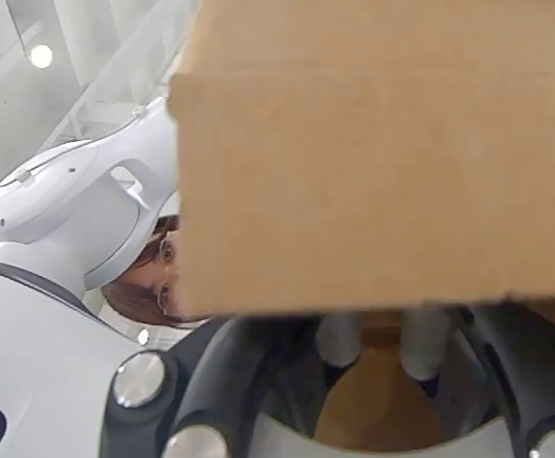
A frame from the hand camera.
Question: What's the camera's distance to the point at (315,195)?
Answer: ~7.1 centimeters.

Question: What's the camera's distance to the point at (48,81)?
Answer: ~544.0 centimeters.

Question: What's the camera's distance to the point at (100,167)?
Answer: ~50.9 centimeters.

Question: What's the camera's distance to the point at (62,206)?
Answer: ~50.1 centimeters.

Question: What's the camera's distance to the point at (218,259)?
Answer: ~6.9 centimeters.

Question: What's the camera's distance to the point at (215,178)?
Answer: ~7.3 centimeters.

